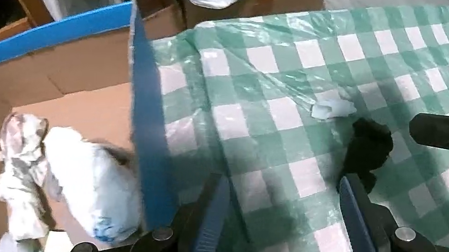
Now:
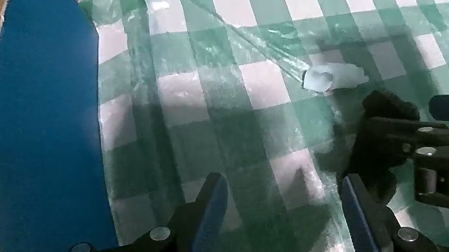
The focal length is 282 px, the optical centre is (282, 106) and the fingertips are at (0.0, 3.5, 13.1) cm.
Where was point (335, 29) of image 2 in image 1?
[334, 74]
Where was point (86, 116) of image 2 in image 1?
[157, 132]
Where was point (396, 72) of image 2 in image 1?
[379, 105]
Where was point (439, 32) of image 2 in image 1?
[415, 73]
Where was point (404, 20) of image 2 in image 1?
[387, 65]
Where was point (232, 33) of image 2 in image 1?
[262, 77]
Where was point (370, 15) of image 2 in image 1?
[360, 63]
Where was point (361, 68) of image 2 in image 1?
[351, 102]
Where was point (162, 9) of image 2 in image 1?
[211, 58]
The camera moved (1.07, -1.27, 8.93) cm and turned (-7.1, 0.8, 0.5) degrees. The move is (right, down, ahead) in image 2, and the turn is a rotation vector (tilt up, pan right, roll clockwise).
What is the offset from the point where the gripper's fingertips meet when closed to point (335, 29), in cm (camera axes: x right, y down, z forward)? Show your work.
In image 1: (334, 74)
Lens distortion: small
Without the rotation = (334, 74) rotated by (7.1, -0.8, -0.5) degrees = (331, 38)
Shift in y = 38 - 29 = 9 px, too small to triangulate
Depth by eye ≈ 22.8 cm
Right of the camera ≈ 4.5 cm
Down from the camera ≈ -6.6 cm
From the fingertips = (right, down, depth) - fingertips = (4.5, -6.6, 22.8) - (0.0, 3.5, 13.1) = (4.5, -10.1, 9.7) cm
Would closing now pinch that exact spot? no
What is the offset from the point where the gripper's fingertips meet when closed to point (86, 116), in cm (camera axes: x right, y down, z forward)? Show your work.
In image 1: (157, 132)
Lens distortion: too large to triangulate
Depth by eye ≈ 14.6 cm
Right of the camera ≈ -12.3 cm
Down from the camera ≈ 0.6 cm
From the fingertips = (right, down, depth) - fingertips = (-12.3, 0.6, 14.6) - (0.0, 3.5, 13.1) = (-12.3, -2.9, 1.5) cm
Would closing now pinch that exact spot? no
